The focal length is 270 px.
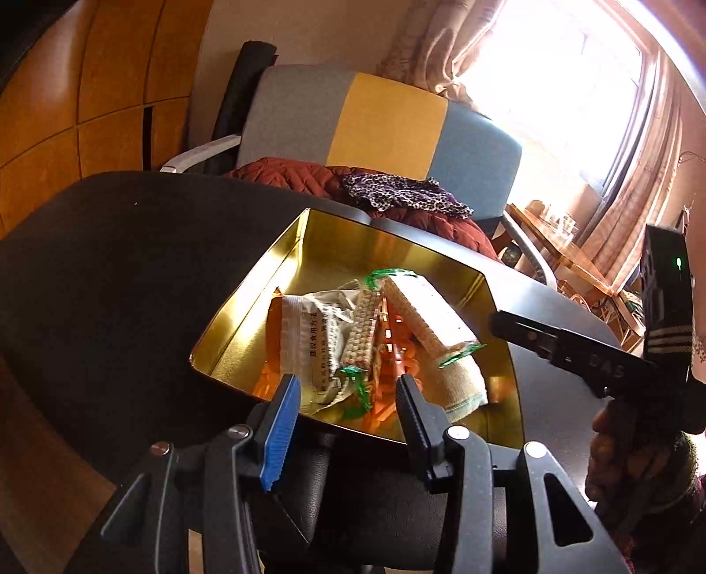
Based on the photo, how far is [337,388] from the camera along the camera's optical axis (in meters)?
0.181

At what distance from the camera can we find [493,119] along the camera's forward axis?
825 mm

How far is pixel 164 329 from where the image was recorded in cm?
23.4

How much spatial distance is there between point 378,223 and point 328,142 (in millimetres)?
608

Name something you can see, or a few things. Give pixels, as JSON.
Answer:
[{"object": "tin", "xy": [283, 283]}]

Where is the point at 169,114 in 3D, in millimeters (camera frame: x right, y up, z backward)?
(-876, 960, -860)

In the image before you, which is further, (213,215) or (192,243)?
(213,215)

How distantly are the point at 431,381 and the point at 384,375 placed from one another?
47 mm

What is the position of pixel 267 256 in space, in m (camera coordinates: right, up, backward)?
(-0.082, 0.054, -0.268)

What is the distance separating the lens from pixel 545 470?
52 mm

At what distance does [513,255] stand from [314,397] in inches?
57.04

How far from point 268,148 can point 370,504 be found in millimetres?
1132

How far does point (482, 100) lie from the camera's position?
0.777 m

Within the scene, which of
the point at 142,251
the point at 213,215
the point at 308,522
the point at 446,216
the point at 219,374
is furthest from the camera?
the point at 446,216

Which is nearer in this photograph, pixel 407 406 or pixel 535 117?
pixel 407 406

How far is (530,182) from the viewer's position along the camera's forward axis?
1.116m

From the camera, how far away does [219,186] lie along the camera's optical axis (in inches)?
19.10

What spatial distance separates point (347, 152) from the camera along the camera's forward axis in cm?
90.3
